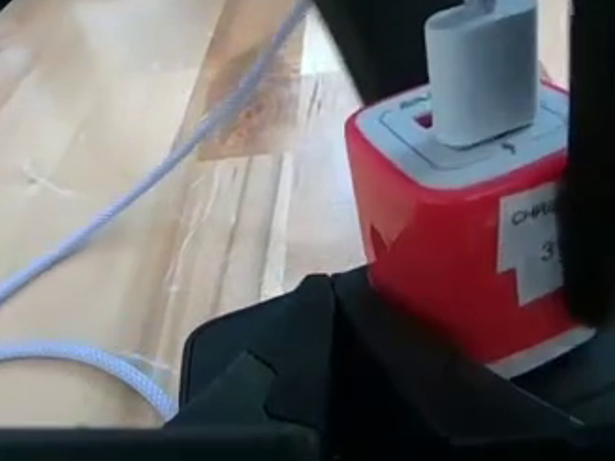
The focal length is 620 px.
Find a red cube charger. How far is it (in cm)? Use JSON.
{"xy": [456, 204], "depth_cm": 8.1}
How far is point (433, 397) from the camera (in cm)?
6.4
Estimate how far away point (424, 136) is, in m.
0.090
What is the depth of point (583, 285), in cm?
9.1
